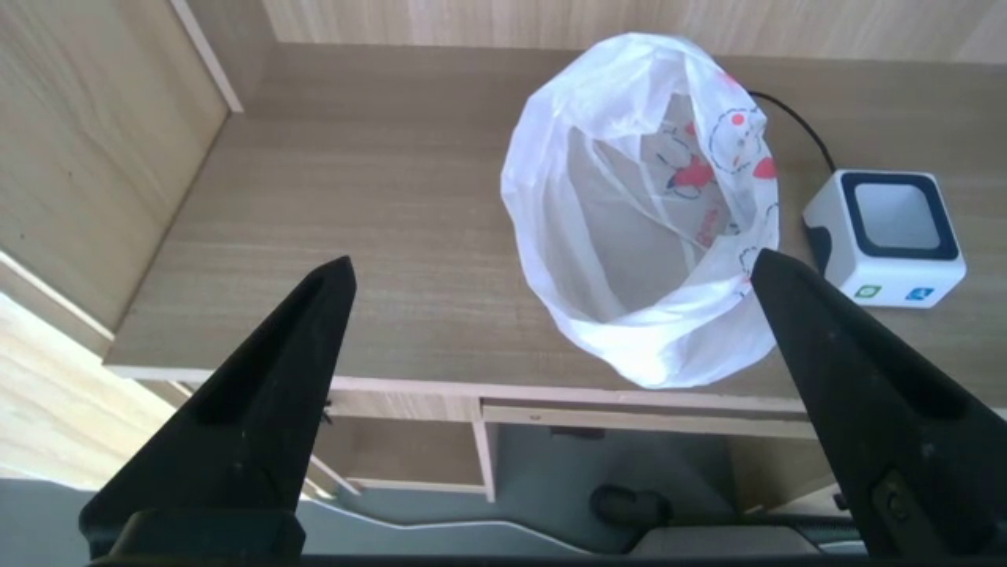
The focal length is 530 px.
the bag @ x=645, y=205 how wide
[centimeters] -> Around 22.6 cm
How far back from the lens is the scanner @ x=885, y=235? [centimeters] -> Around 44.6 cm
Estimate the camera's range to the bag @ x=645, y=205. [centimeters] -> Around 53.2 cm
